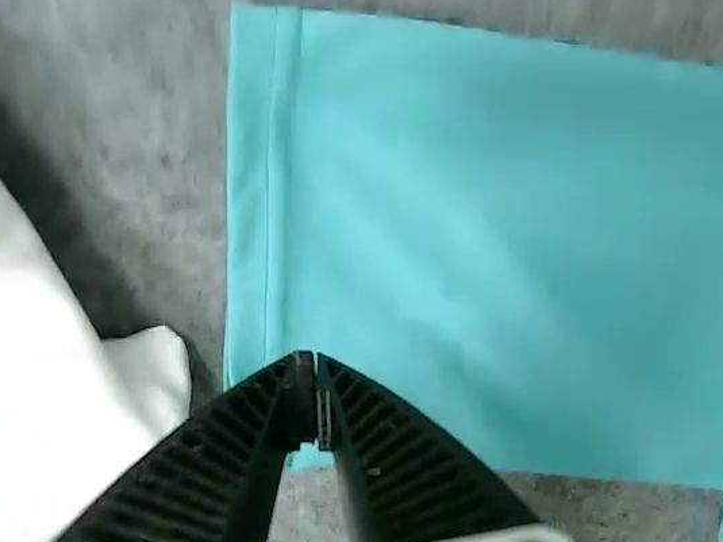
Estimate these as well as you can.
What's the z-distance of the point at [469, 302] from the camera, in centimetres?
20.3

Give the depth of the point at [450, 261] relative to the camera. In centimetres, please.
19.8

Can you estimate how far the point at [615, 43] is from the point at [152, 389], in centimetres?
16.9

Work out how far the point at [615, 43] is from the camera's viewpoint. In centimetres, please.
18.0

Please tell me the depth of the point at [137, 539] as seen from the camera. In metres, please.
0.079

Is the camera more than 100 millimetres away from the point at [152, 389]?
yep

